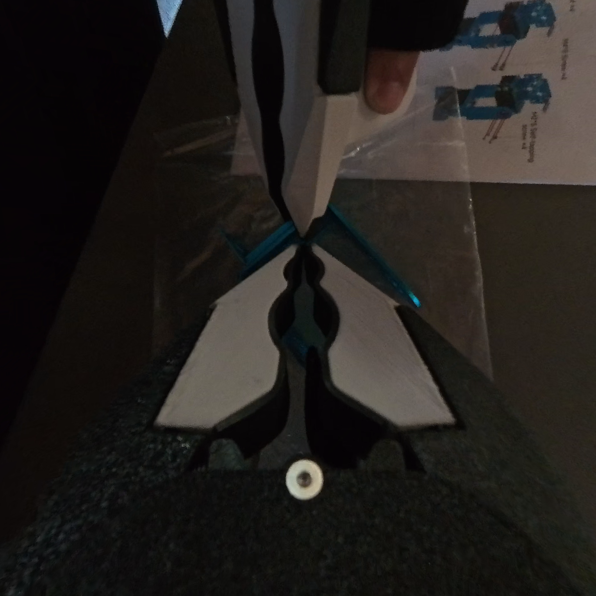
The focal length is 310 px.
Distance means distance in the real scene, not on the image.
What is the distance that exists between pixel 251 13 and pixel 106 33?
0.144 metres

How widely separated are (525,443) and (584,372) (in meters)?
0.109

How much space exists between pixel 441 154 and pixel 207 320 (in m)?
0.142

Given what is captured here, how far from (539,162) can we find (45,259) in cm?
28.0

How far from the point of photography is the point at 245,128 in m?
0.182

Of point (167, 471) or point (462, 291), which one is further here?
point (462, 291)

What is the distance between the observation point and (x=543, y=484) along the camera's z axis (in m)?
0.055

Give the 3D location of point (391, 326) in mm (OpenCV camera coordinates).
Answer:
(27, 7, 88)

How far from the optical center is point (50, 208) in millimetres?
191

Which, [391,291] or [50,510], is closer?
[50,510]

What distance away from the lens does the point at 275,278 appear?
0.107m

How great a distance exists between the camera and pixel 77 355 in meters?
0.201

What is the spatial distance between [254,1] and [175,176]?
0.114m

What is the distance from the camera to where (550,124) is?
0.465 ft

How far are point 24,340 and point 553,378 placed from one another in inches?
11.47

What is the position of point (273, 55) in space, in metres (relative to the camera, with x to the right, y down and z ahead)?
(-0.009, -0.090, 0.110)

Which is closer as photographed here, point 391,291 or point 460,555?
point 460,555

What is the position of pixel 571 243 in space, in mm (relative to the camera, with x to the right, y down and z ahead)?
(125, -26, 138)

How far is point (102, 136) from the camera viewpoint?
0.663 ft

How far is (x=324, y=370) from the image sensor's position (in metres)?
0.076

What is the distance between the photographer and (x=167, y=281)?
0.189 m
